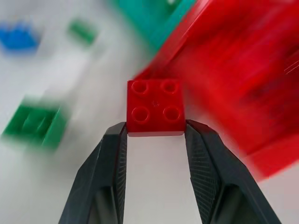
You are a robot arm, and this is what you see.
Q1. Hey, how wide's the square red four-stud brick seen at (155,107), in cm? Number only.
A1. 3.0

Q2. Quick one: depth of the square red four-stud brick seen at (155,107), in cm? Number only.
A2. 9.7

